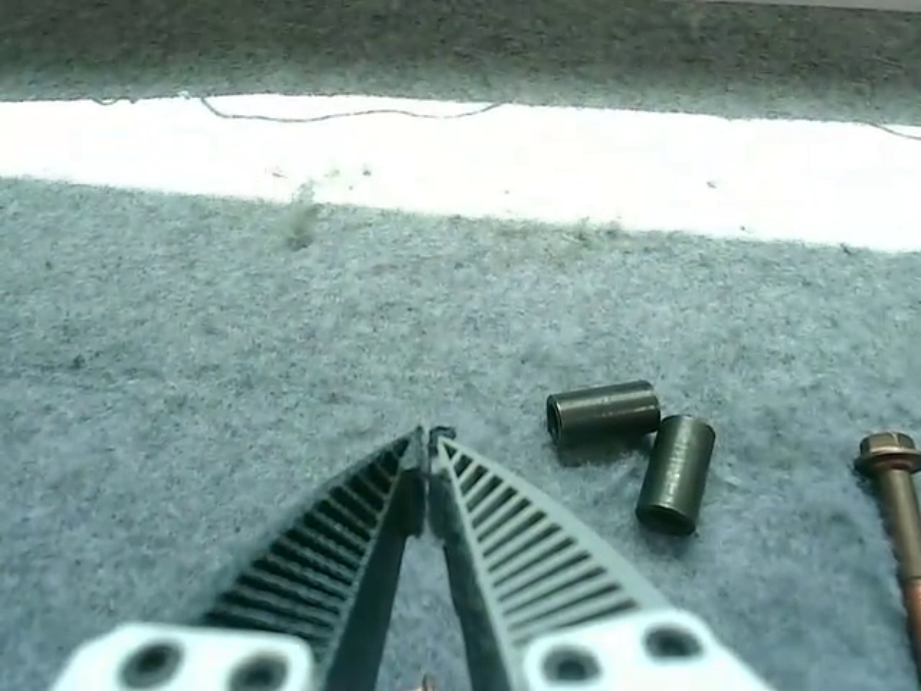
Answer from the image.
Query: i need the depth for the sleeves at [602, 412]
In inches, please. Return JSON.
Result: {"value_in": 8.3}
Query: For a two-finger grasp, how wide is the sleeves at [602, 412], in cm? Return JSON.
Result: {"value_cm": 1.6}
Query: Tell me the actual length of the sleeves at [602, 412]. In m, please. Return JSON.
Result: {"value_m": 0.037}
